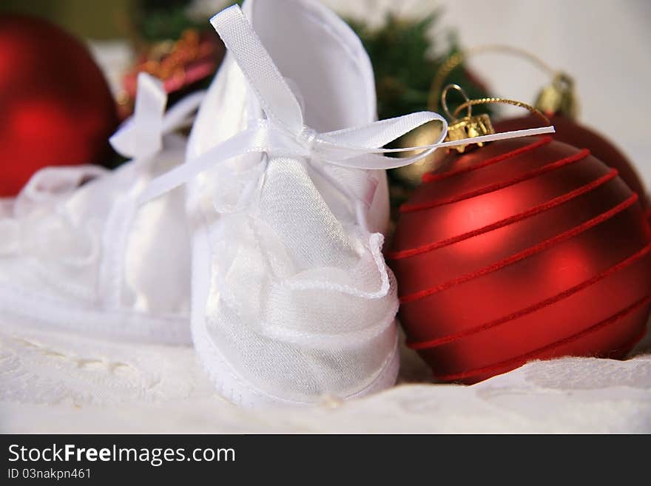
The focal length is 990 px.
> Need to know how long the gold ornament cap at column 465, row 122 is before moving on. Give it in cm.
1.8cm or so.
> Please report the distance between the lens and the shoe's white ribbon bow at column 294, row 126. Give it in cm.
I'd estimate 25.5cm.
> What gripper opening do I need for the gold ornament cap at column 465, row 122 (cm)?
It measures about 1.2cm.
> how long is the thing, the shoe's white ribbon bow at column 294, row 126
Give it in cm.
10.2cm.
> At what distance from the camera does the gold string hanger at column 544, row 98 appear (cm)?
I'd say 32.6cm.
